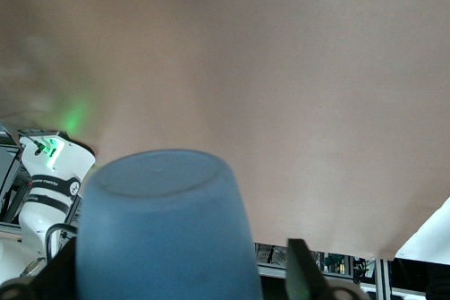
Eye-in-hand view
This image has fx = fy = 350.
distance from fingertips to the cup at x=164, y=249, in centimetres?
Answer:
5.1 centimetres
